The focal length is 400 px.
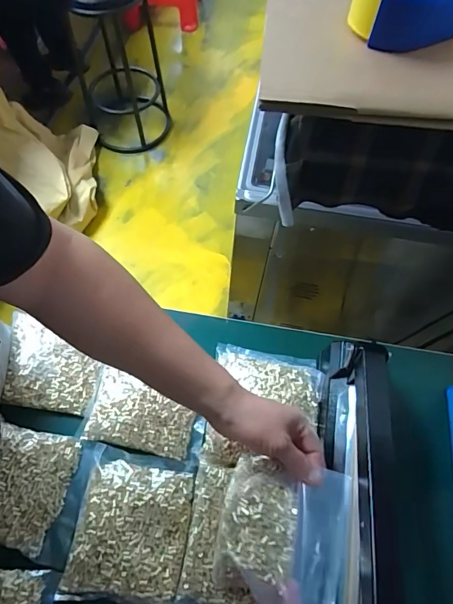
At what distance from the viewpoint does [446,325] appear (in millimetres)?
746

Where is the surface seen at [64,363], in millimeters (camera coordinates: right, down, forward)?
(-244, 91, 587)

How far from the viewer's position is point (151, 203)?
1631 millimetres

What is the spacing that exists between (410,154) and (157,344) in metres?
0.353

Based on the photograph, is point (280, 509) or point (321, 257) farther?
point (321, 257)

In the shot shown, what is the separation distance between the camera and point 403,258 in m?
0.695

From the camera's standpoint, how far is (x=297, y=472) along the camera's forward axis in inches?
17.09

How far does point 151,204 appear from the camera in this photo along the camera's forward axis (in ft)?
5.363

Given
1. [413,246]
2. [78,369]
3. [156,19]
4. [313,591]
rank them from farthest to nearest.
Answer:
1. [156,19]
2. [413,246]
3. [78,369]
4. [313,591]

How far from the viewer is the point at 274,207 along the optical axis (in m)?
0.590

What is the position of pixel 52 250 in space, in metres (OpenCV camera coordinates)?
(-0.163, -0.048, 0.364)

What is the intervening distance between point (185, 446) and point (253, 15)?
2.422 m

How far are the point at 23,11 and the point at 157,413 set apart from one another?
4.924 ft

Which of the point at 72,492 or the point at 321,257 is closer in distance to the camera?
the point at 72,492

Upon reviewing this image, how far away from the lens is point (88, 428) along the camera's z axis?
54.9cm

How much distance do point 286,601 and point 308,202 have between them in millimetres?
462

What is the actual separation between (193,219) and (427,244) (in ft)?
3.549

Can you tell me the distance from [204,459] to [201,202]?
1253 mm

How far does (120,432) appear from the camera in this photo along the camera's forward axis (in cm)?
54.8

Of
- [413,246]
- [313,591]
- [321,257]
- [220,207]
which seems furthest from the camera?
[220,207]

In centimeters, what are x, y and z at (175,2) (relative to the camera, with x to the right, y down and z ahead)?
(-25.8, -148.5, 195.0)

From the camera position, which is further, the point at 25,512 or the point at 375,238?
the point at 375,238

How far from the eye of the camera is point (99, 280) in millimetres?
385
